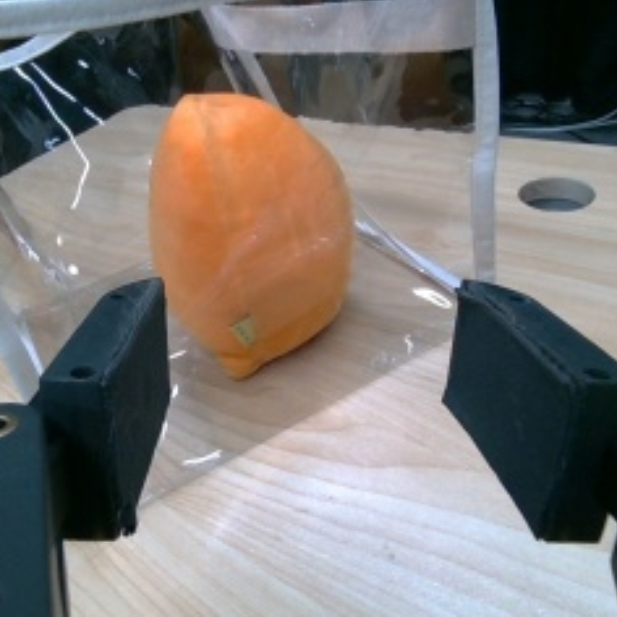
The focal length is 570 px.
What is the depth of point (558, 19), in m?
1.806
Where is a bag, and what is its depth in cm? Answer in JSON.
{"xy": [22, 87], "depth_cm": 38.5}
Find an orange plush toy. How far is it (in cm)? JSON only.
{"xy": [249, 205], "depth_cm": 25.9}
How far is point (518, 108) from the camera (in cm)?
199.9
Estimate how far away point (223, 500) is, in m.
0.262
